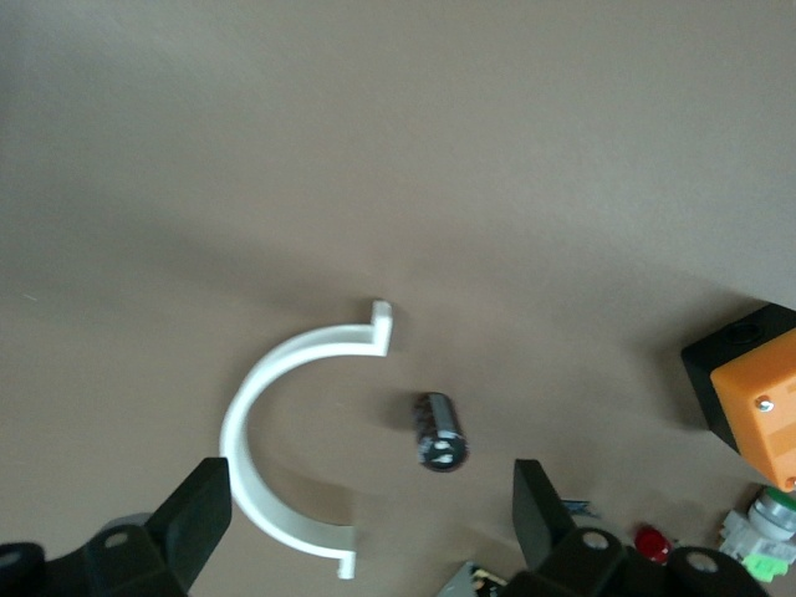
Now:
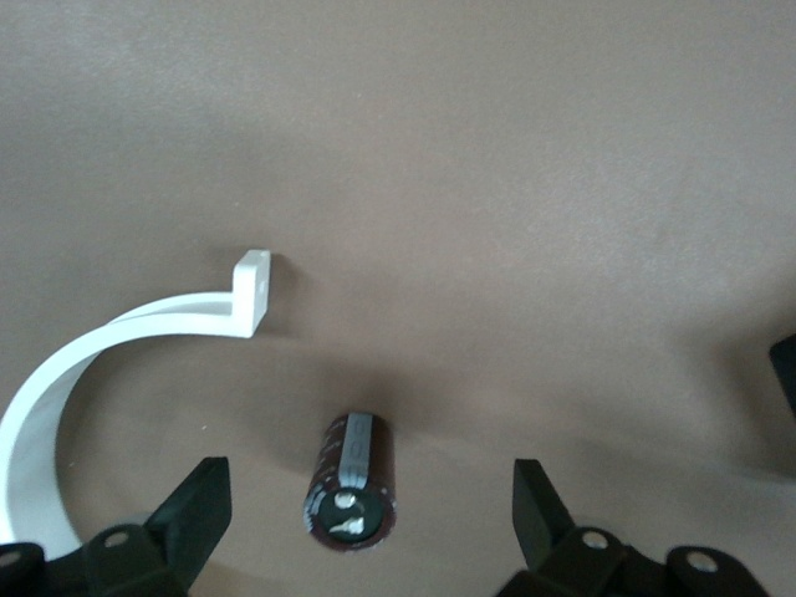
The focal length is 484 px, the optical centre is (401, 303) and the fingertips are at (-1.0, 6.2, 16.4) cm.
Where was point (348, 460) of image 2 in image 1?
[441, 423]
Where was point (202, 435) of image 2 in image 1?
[342, 413]
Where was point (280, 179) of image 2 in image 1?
[393, 258]
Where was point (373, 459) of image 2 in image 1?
[453, 422]
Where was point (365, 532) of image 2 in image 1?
[452, 461]
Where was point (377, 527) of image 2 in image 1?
[459, 458]
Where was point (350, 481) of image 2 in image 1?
[444, 435]
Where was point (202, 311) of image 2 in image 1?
[351, 341]
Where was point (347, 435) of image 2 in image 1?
[434, 409]
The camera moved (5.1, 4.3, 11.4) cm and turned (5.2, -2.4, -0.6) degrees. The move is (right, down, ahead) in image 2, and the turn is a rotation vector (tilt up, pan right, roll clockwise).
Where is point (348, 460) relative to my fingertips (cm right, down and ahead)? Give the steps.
Match in image 1: (441, 423)
Lens distortion: small
With the camera's turn undone = (441, 423) rotated by (-5.2, 2.4, 0.6) degrees = (461, 472)
Parallax in x = 461 - 348 = 113 px
Pixels from centre = 461 - 401 = 60 px
Depth = (focal length * move right - pixels from centre * move ahead) / parallax = (484 * 5.1 - 60 * 11.4) / 113 = (2468.4 - 684) / 113 = 1784.4 / 113 = 15.8 cm
Right of the camera = (x - centre x) * depth / focal length = (348 - 401) * 15.8 / 484 = -1.7 cm
Down from the camera = (y - centre y) * depth / focal length = (460 - 303) * 15.8 / 484 = 5.1 cm
From the fingertips = (right, down, depth) - fingertips = (-1.7, 5.1, 15.8) - (-1.0, 6.2, 16.4) = (-0.7, -1.1, -0.6) cm
If I closed now, would that point be between the fingertips? maybe
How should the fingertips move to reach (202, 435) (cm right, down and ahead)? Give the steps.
Match in image 1: (342, 413)
Lens distortion: small
With the camera's turn undone = (342, 413) rotated by (-5.2, 2.4, 0.6) degrees = (360, 459)
Parallax in x = 360 - 202 = 158 px
Pixels from centre = 360 - 401 = -41 px
Depth = (focal length * move right - pixels from centre * move ahead) / parallax = (484 * 5.1 - (-41) * 11.4) / 158 = (2468.4 - (-467.4)) / 158 = 2935.8 / 158 = 18.6 cm
Right of the camera = (x - centre x) * depth / focal length = (202 - 401) * 18.6 / 484 = -7.6 cm
Down from the camera = (y - centre y) * depth / focal length = (435 - 303) * 18.6 / 484 = 5.1 cm
From the fingertips = (right, down, depth) - fingertips = (-7.6, 5.1, 18.6) - (-1.0, 6.2, 16.4) = (-6.6, -1.1, 2.2) cm
If I closed now, would that point be between the fingertips? no
